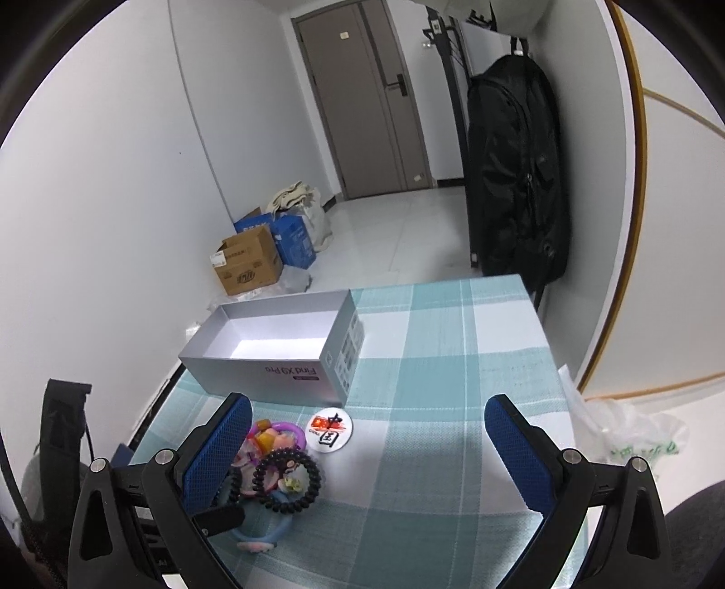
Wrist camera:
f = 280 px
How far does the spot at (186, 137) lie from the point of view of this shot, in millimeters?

About 885 millimeters.

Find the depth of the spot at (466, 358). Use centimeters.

That's 24.7 centimeters.

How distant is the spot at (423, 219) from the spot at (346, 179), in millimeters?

Just about 1107 millimeters.

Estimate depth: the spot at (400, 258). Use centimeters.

It's about 134.6 centimeters away.

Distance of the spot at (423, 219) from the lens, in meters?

I'd say 1.699 meters.

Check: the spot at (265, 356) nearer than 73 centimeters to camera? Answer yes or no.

Yes.

